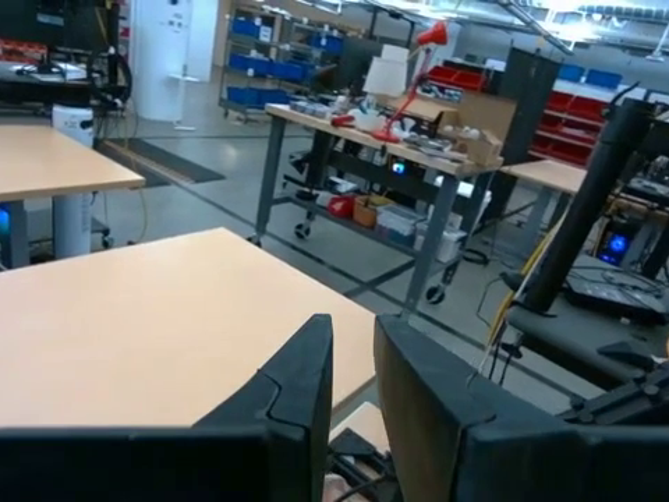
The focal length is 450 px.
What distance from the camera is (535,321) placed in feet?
2.766

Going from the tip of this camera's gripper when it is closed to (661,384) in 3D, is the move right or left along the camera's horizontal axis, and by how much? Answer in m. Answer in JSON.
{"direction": "right", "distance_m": 0.294}

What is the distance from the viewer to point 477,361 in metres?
2.260

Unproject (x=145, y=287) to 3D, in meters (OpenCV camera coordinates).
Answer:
(-0.429, 0.084, 1.002)

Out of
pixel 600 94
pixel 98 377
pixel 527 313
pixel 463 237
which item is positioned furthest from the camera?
pixel 600 94

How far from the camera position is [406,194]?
103.64 inches

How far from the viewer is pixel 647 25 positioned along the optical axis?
4.370 metres

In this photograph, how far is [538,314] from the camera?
86.8 cm

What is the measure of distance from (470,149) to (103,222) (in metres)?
2.082

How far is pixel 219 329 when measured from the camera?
928 millimetres

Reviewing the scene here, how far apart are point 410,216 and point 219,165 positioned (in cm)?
227.1

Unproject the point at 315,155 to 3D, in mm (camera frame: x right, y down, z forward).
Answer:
(-132, -647, 3067)

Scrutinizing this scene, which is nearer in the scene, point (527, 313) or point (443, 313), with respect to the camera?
point (527, 313)

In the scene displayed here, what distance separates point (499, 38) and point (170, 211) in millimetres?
3953

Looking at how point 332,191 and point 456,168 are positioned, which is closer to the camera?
point 456,168

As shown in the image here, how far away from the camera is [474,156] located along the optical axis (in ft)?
7.215

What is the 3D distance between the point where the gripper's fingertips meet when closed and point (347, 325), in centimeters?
95.6

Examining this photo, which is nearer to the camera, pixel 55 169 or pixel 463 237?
pixel 55 169

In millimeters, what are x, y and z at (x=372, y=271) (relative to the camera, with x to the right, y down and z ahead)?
(242, 130, 2930)

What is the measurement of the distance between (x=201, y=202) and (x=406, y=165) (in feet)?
4.951

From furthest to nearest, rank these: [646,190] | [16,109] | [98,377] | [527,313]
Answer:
[646,190] → [16,109] → [527,313] → [98,377]

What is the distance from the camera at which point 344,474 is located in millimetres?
674

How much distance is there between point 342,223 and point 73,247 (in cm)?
143.7

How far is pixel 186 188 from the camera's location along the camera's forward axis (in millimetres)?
3431

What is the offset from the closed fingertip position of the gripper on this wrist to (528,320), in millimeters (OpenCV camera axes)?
(355, 108, 742)

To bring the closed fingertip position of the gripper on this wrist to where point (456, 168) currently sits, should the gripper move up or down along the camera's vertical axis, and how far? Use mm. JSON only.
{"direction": "up", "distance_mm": 397}

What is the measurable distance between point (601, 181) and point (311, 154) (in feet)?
7.963
